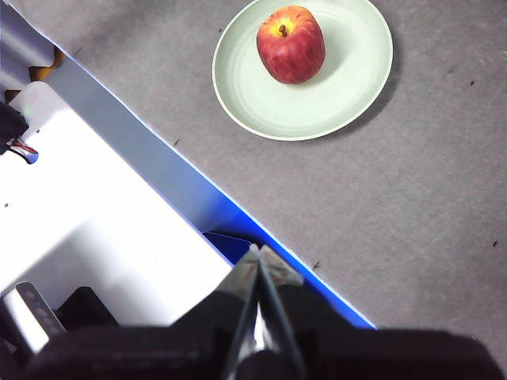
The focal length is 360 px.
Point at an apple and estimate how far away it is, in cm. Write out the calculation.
Position in the image: (291, 44)
Opposite edges: (271, 15), (312, 76)
Apparent span = sqrt((312 - 271)**2 + (76 - 15)**2) = 73 px
Actual span ~ 7.6 cm
Depth = focal length * actual span / apparent span = 360 * 7.6 / 73 = 37.5 cm
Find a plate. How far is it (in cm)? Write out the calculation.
Position in the image: (348, 88)
Opposite edges: (211, 70), (390, 70)
Apparent span = 390 - 211 = 179 px
Actual span ~ 20.1 cm
Depth = focal length * actual span / apparent span = 360 * 20.1 / 179 = 40.4 cm
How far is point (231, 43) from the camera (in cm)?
44.7
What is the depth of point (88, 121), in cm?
48.3
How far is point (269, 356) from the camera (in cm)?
7.8
